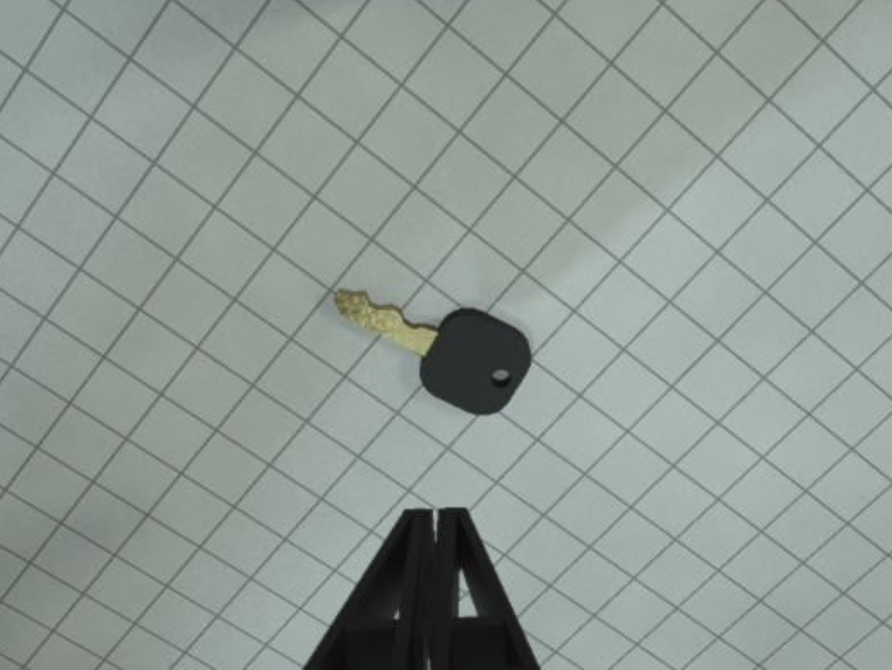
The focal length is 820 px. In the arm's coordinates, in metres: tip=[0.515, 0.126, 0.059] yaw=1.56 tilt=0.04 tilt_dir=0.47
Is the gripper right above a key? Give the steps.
Key: pixel (452, 352)
Going straight down, the gripper lands at: (443, 389)
Offset right in the image: about 0.002 m
Offset up in the image: about 0.009 m
Image right, in the arm's axes = (cos(yaw), sin(yaw)) = (cos(1.56), sin(1.56)) = (0.011, 1.000)
Image up, in the arm's axes = (-sin(yaw), cos(yaw)) = (-1.000, 0.011)
Move = offset right * image right + offset up * image up = 0.002 * (0.011, 1.000) + 0.009 * (-1.000, 0.011) = (-0.009, 0.002) m
Goal = tip + move = (0.515, 0.126) + (-0.009, 0.002) = (0.506, 0.128) m
Length of the move = sqrt((-0.009)^2 + 0.002^2) = 0.009 m
Lined up (within 0.02 m)? 0.009 < 0.02, so yes
